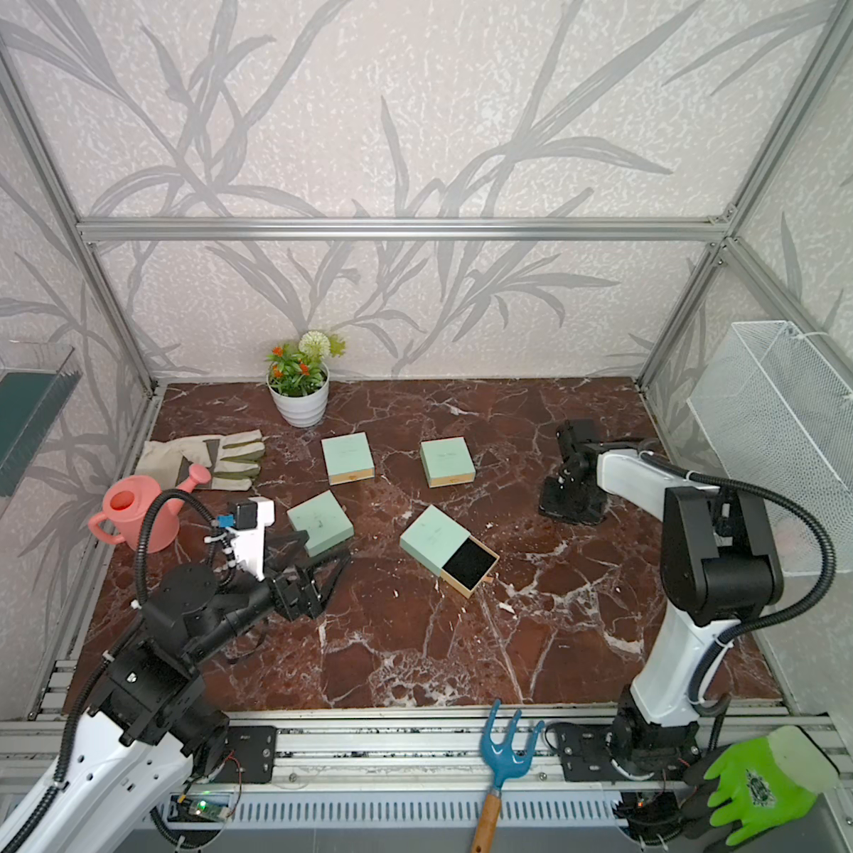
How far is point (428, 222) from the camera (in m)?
0.968
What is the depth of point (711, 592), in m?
0.515
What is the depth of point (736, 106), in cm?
82.8
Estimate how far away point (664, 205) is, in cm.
95.1
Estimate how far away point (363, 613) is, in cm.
88.8
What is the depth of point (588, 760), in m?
0.741
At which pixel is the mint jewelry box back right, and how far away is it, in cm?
(448, 462), 105.5 cm
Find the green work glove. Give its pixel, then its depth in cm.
(768, 782), 71.5 cm
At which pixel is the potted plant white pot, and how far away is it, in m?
(309, 409), 1.095 m
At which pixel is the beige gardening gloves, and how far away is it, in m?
(232, 460), 1.079 m
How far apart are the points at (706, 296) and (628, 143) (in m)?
0.368
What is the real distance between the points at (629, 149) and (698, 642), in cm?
77.0
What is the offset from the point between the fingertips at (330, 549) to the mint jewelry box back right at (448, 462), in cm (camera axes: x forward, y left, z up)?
37.2, -20.5, 8.8
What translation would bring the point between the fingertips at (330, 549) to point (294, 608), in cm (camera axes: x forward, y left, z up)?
-8.2, 3.5, -4.9
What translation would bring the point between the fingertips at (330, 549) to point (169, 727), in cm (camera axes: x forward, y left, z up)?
-15.6, 14.9, -14.3
